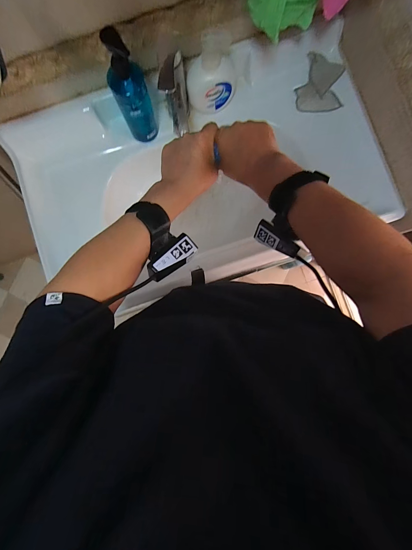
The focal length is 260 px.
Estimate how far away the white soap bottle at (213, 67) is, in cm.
53.7
